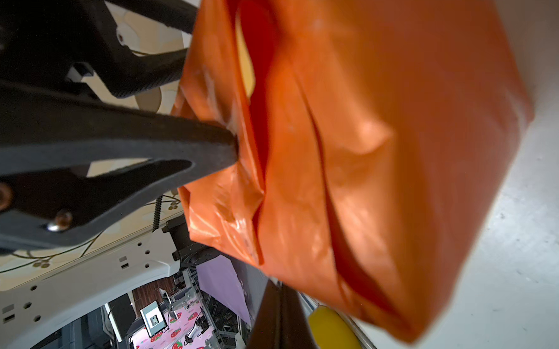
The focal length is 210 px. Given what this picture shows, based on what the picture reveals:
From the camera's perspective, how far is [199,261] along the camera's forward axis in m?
0.371

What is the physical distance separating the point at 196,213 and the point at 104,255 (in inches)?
12.51

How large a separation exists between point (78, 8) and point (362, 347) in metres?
0.394

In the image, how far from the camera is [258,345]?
0.060 m

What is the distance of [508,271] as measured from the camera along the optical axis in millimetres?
133

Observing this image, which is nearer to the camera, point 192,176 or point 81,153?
point 81,153

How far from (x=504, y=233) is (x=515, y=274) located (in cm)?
2.6

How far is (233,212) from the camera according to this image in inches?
3.39

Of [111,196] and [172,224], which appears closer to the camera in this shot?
[111,196]

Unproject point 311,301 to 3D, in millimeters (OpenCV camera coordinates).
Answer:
(52, 194, 356)

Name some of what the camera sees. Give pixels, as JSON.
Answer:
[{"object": "paper", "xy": [379, 145]}]

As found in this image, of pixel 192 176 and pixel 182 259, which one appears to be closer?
pixel 192 176

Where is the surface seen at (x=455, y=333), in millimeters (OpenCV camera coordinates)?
(142, 120, 176)

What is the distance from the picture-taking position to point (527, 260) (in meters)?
0.123

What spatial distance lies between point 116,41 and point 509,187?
0.723 feet

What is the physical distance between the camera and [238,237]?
0.284ft

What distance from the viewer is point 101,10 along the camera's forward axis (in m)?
0.090

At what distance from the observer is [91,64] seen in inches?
4.05
